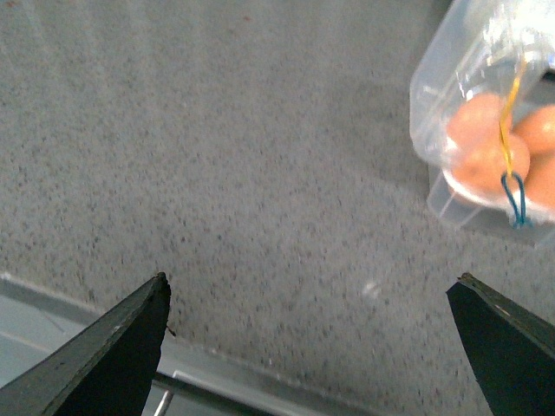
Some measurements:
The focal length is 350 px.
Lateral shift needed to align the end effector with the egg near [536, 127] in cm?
Right by 16.1 cm

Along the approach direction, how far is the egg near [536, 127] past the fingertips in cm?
14.4 cm

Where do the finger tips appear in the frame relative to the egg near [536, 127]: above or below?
Below

